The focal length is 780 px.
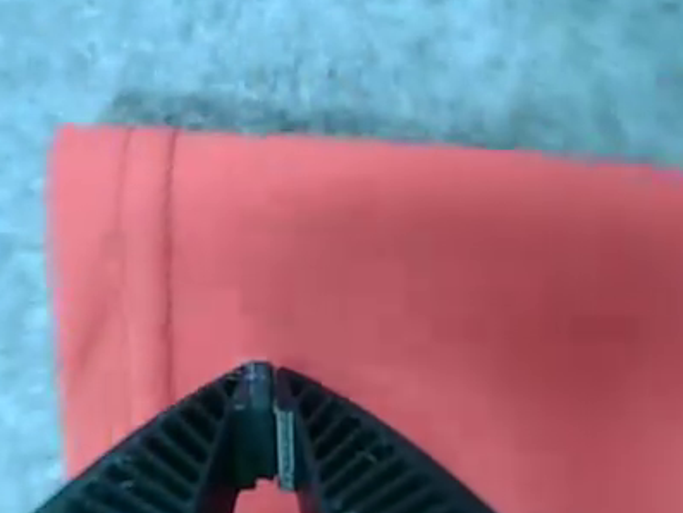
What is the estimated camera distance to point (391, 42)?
0.118m

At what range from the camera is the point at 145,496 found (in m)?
0.097

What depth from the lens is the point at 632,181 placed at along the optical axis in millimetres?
122

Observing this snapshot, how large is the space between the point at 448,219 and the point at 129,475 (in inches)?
2.33

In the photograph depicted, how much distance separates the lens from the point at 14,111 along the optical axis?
11.9cm

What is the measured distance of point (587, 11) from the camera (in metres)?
0.117

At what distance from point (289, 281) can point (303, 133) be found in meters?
0.023

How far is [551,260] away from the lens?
12.4 cm

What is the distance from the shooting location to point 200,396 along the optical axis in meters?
0.115

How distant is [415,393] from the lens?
0.424ft

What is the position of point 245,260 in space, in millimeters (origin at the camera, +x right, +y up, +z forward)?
(-15, -1, 122)

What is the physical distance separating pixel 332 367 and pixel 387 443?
24mm

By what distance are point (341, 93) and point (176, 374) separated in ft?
0.170

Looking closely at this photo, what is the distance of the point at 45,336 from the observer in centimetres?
13.1

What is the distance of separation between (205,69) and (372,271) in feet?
0.132

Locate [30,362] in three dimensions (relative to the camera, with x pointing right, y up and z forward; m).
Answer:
(-0.054, -0.018, 0.133)

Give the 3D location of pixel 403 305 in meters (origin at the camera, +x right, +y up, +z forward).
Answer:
(0.010, -0.008, 0.125)
